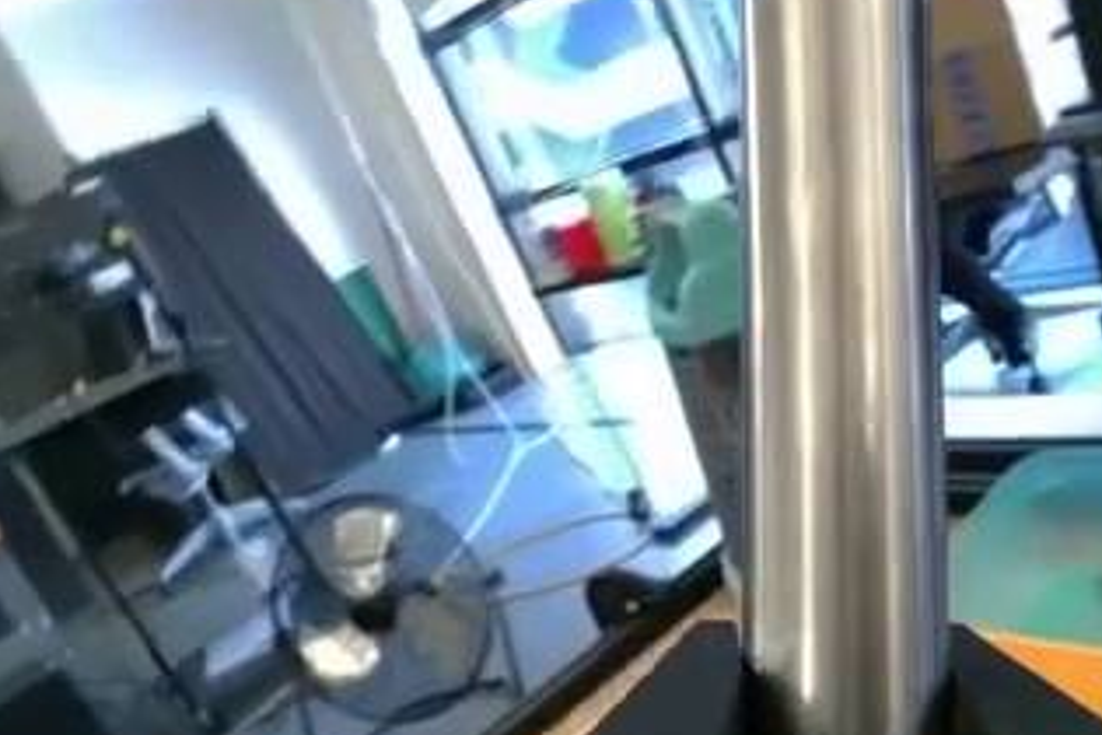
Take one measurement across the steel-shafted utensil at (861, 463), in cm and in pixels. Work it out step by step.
Real size ≈ 1.5 cm
Edge pixels: (750, 463), (942, 463)
Apparent size = 942 − 750 = 192 px
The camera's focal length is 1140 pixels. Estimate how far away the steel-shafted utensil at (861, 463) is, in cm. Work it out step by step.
Distance = focal length × real size ÷ apparent size = 1140 × 1.5 ÷ 192 = 8.9 cm
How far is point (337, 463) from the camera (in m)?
4.02
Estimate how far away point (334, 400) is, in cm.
407.2
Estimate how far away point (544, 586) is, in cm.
307.9
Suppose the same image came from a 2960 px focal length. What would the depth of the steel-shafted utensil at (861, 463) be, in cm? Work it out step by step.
Distance = focal length × real size ÷ apparent size = 2960 × 1.5 ÷ 192 = 23.1 cm
